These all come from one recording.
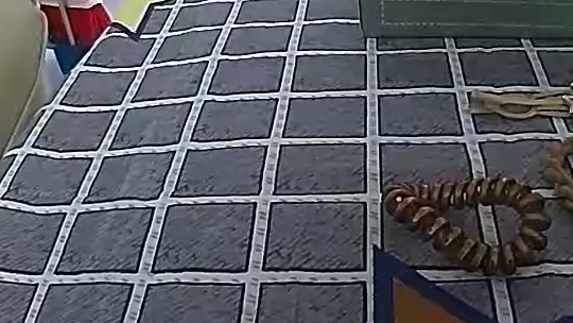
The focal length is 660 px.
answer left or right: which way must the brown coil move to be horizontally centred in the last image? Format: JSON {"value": "left"}
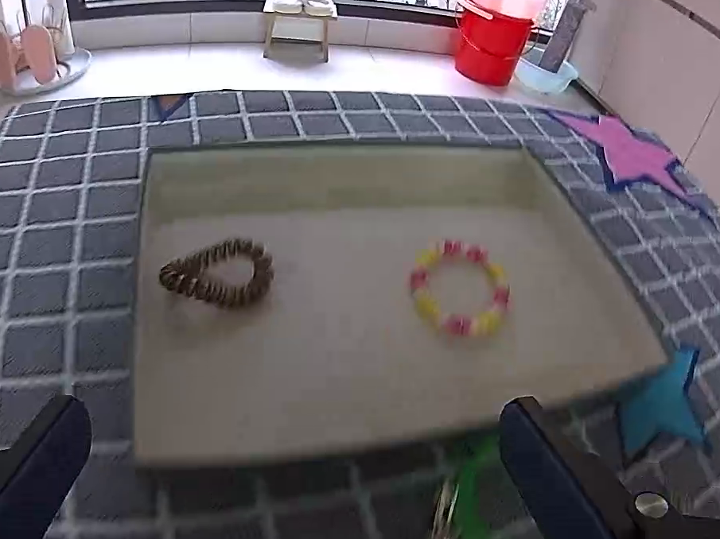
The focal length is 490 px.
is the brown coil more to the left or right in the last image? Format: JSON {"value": "left"}
